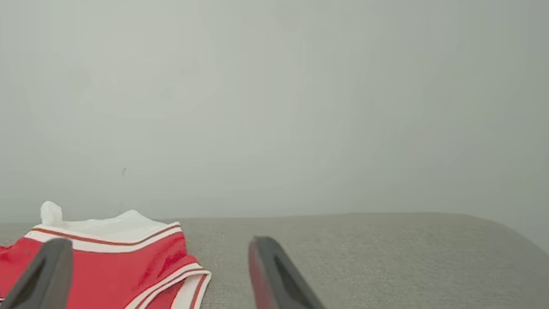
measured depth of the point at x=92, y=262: 354 millimeters
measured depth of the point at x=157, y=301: 318 millimeters
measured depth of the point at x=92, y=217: 621 millimeters
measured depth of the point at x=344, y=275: 377 millimeters
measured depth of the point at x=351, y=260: 402 millimeters
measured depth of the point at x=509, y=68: 633 millimeters
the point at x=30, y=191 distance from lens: 594 millimeters
